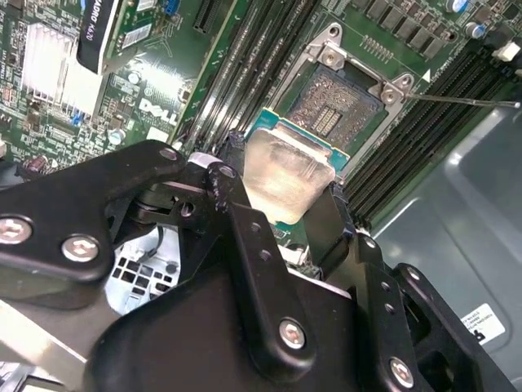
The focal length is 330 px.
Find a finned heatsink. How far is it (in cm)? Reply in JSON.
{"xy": [55, 77], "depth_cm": 19.3}
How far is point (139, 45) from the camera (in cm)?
16.0
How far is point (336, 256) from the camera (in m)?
0.12
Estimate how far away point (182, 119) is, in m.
0.18
